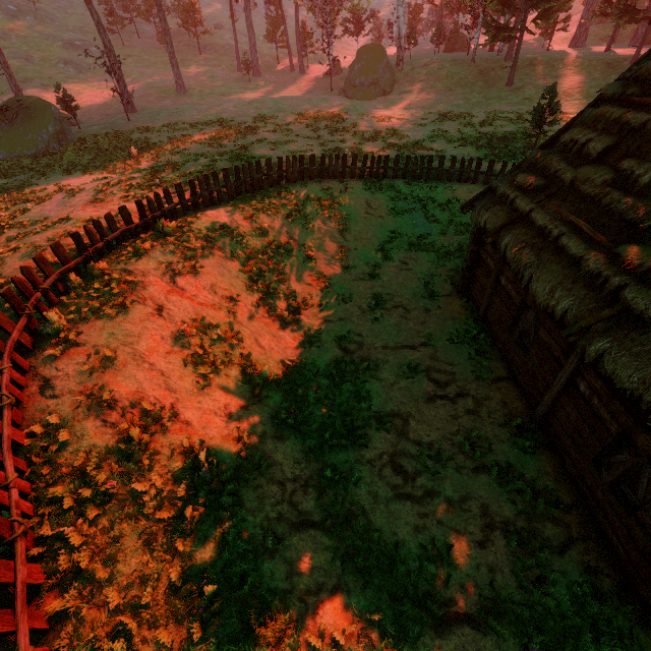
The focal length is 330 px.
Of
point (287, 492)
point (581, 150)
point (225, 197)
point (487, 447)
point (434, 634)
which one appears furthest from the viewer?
point (225, 197)

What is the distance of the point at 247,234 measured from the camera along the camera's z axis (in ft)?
43.6

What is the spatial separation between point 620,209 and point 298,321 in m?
9.13

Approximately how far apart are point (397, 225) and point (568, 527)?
14.0m

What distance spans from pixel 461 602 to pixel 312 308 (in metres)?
9.23

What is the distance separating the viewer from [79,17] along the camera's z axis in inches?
2507

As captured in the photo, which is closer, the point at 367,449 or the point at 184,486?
the point at 184,486

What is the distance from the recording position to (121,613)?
4.73 meters

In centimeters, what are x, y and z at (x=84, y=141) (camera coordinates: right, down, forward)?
(-2069, -1579, 2800)

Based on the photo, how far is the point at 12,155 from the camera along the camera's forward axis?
2512cm

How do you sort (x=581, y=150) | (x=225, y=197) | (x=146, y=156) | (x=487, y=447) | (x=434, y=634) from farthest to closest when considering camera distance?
(x=146, y=156)
(x=225, y=197)
(x=581, y=150)
(x=487, y=447)
(x=434, y=634)

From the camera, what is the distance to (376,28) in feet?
226

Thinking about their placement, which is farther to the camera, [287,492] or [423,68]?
[423,68]

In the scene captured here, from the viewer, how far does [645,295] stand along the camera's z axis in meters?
5.61

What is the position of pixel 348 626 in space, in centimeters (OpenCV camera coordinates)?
(39, 511, 553)

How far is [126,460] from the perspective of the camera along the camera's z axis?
624cm

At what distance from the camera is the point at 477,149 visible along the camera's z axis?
73.8ft

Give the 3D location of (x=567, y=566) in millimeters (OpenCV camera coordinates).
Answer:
(4615, 4596, 6219)

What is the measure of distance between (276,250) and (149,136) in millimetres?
23769

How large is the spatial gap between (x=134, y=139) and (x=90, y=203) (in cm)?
1869

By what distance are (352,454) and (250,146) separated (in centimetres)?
2499

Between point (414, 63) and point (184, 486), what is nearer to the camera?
point (184, 486)

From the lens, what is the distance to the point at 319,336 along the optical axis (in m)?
11.3
